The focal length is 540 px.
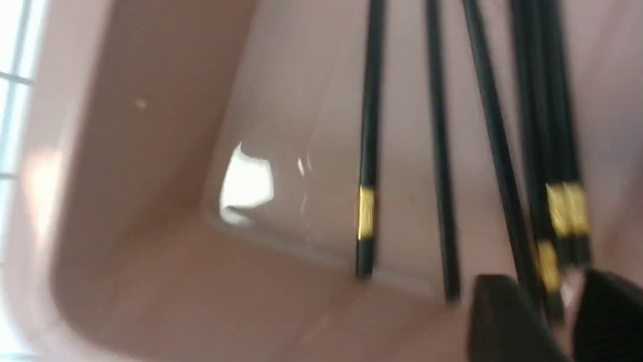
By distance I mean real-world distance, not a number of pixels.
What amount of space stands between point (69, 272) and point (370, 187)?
125 mm

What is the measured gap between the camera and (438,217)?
0.785 ft

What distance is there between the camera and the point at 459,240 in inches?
9.49

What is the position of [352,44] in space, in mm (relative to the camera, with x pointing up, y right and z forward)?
(58, 13, 229)

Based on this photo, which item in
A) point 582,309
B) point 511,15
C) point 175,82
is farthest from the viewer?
point 511,15

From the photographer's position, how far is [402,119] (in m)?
0.234

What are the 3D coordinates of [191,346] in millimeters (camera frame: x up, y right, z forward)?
(-51, -40, 167)

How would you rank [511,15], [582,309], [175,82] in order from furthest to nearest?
1. [511,15]
2. [175,82]
3. [582,309]

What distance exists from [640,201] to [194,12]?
192mm

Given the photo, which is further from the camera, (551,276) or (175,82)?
(551,276)

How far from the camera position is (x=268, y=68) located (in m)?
0.230

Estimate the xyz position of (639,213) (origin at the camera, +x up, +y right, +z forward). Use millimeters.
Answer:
(-14, 133, 225)

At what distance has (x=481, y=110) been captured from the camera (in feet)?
0.766

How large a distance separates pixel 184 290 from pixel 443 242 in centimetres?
11.4

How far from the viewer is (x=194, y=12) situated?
0.573 ft

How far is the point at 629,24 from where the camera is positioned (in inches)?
8.89

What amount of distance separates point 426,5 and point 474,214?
0.092m

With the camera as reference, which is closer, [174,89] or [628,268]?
[174,89]

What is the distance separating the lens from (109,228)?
166mm

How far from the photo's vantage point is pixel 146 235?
0.195 meters

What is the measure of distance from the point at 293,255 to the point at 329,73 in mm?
81

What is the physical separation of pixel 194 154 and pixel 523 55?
0.140 m

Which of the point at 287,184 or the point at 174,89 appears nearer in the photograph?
the point at 174,89
